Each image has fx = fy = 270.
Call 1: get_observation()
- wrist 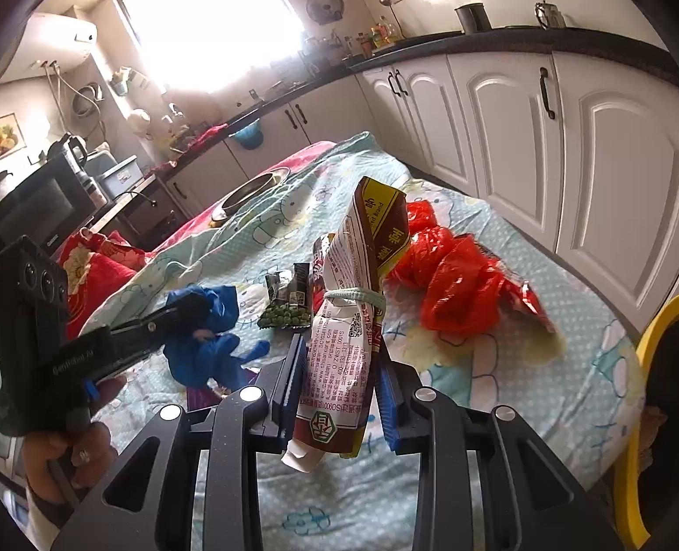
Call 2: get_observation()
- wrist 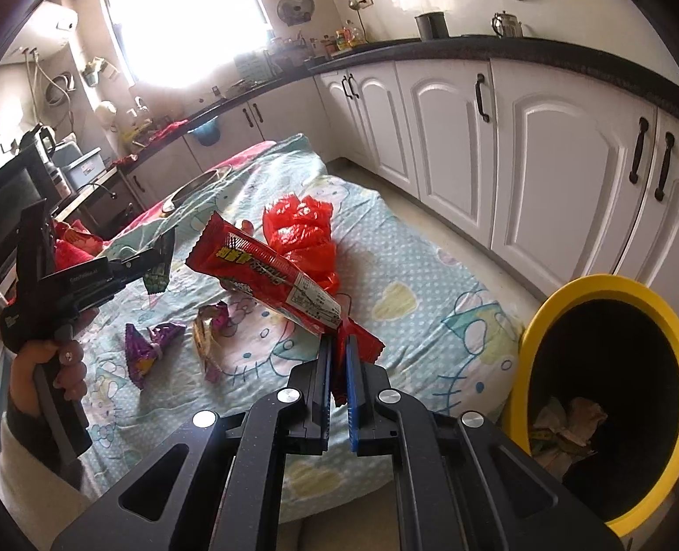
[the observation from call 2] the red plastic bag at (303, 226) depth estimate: 23 centimetres
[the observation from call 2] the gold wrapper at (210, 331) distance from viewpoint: 20 centimetres
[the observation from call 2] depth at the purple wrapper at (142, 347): 21 centimetres
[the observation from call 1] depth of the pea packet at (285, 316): 23 centimetres
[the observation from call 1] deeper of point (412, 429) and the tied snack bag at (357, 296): the tied snack bag at (357, 296)
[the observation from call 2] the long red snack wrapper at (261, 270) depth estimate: 10 centimetres
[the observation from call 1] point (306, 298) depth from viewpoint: 24 centimetres
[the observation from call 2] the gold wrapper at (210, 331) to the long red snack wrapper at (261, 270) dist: 13 centimetres
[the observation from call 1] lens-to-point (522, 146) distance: 56 centimetres
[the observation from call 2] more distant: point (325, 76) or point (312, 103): point (312, 103)
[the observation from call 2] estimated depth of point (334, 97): 123 centimetres
